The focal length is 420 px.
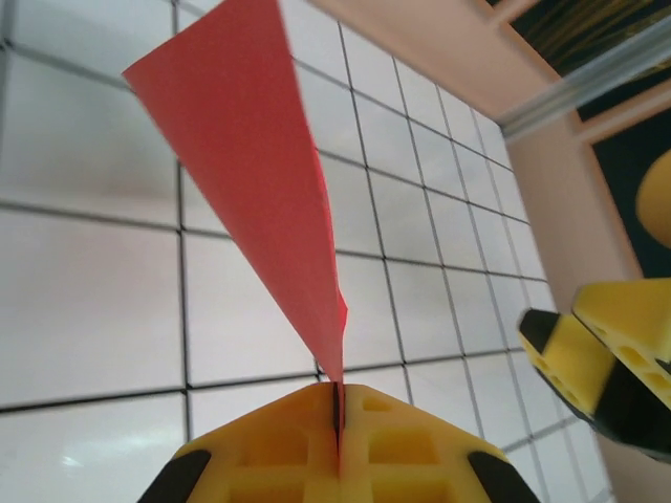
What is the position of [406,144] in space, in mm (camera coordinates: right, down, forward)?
(88, -133, 503)

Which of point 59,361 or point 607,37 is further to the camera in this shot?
point 607,37

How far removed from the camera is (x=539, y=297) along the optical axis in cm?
62.5

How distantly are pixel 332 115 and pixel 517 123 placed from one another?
0.523 meters

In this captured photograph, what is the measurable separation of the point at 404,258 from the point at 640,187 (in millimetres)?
491

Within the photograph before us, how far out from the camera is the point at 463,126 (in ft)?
2.109

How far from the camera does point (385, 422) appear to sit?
7.2 centimetres

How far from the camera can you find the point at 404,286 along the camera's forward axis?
16.08 inches

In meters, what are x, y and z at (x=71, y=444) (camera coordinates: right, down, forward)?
(-0.125, 0.091, 0.196)

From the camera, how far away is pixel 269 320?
11.53 inches

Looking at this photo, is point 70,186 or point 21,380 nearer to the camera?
point 21,380

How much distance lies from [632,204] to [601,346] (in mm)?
553

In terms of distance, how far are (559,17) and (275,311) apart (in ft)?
1.994

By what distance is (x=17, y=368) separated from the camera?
19.2 centimetres

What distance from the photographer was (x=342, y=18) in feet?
1.644

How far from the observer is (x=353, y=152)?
426 millimetres

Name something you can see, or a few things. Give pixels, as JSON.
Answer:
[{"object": "paper", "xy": [252, 157]}]

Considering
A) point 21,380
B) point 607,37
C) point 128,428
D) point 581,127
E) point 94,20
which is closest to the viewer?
point 21,380
